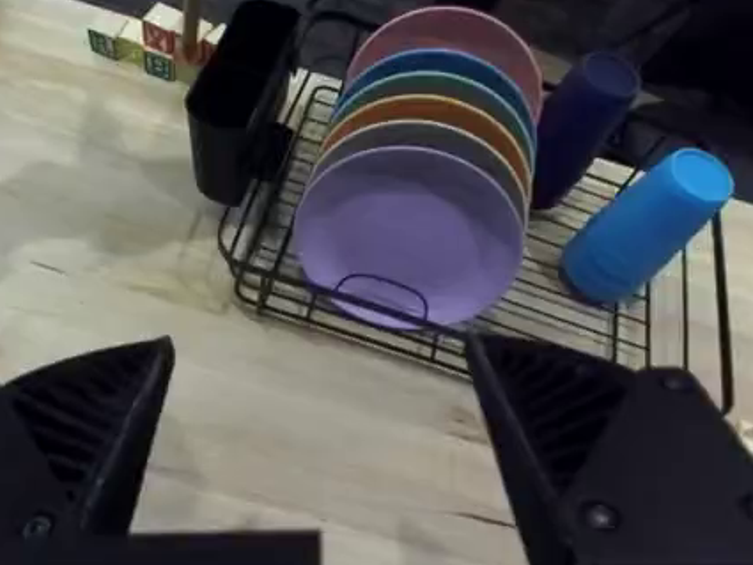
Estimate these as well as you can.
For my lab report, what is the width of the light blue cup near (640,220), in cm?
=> approximately 6.8 cm
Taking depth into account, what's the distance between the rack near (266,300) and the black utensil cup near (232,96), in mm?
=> approximately 177 mm
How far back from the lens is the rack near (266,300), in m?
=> approximately 0.551 m
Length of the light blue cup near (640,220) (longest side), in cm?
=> approximately 15.8 cm
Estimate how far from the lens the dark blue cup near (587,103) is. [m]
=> approximately 0.530 m
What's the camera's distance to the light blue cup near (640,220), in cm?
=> approximately 51.6 cm
